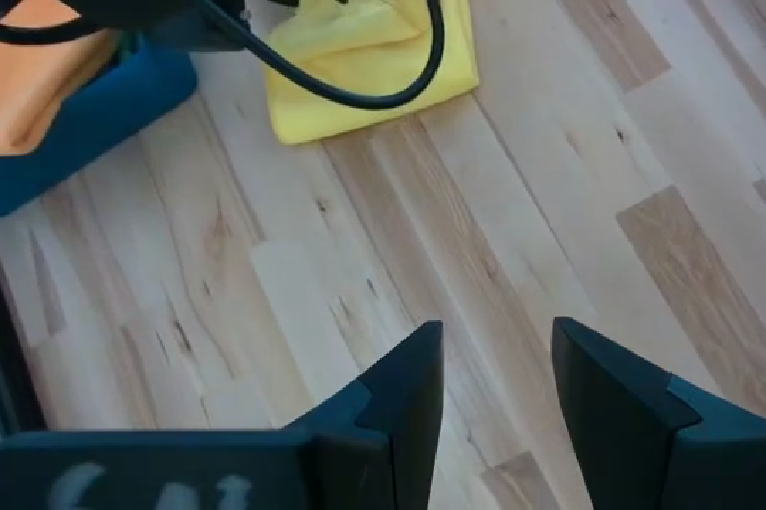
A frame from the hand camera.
[request] What is the separation between the fingertips and the yellow towel located at (x=358, y=41)? Answer in inches. Digits only.
[reply] 12.0
[request] Euclidean distance, fingertips → the orange towel located at (x=43, y=71)? Answer in inches. Digits only.
[reply] 16.1
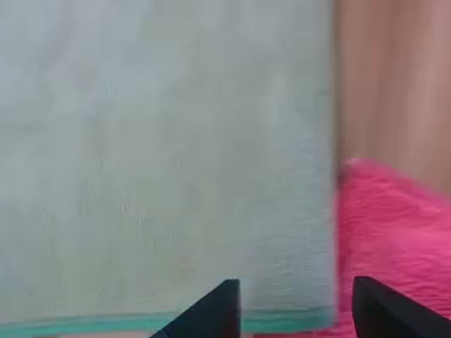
[request] What is the separation between the fingertips and the pink towel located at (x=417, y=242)? Answer in inches. Digits only.
[reply] 1.8
[request] Euclidean distance, fingertips → the cloth located at (x=123, y=179)? Answer in inches. Digits only.
[reply] 3.7
